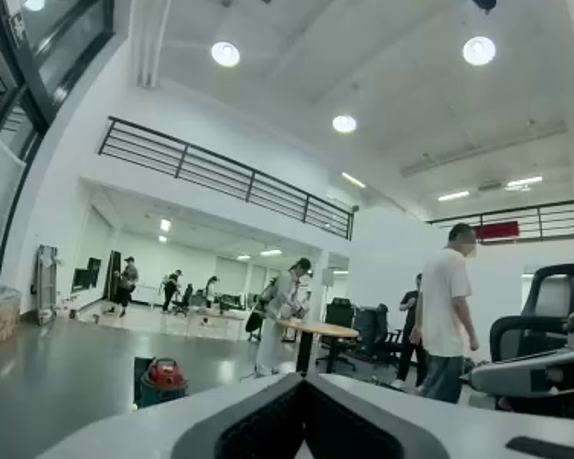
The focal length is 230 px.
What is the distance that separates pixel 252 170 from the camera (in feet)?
16.83

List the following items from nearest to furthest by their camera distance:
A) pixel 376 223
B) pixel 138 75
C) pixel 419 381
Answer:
pixel 419 381 → pixel 138 75 → pixel 376 223

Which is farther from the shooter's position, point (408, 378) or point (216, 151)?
point (216, 151)

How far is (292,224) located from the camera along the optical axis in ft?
17.63

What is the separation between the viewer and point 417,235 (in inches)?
179.74

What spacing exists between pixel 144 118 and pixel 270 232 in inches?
140.97

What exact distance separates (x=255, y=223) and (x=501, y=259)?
475.3 cm

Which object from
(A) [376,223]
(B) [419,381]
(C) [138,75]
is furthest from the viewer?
(A) [376,223]

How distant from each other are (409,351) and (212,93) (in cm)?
616.5

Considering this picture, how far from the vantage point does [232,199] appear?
471.4 cm

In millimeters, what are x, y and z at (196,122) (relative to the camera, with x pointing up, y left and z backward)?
(2351, 1965, -4734)

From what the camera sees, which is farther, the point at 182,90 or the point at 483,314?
the point at 182,90

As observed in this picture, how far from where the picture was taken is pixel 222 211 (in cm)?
454.8

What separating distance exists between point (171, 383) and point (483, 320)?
446.7cm

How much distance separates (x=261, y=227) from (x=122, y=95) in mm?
4019

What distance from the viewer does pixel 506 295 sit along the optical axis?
2.79 metres

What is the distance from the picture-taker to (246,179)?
5.12 m

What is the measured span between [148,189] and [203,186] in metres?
1.03

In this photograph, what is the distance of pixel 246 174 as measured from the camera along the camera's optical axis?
503.4 centimetres

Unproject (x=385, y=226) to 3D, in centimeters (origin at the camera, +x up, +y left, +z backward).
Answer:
(11.3, -241.1, -538.9)

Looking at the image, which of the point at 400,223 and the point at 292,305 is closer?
the point at 292,305

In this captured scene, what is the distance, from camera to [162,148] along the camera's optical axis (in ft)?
13.99

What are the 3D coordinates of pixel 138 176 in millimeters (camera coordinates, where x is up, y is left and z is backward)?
(1024, 2688, -3823)
